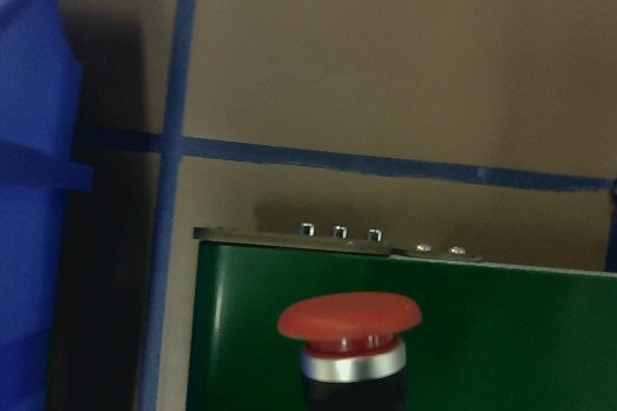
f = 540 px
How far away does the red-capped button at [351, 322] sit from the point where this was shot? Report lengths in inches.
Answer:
About 5.7 in.
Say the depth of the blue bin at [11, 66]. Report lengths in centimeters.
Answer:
About 20.3 cm.
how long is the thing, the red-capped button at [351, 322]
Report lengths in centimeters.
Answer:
About 4.1 cm.
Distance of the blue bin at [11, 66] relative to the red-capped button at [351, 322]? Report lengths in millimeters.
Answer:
About 165 mm.
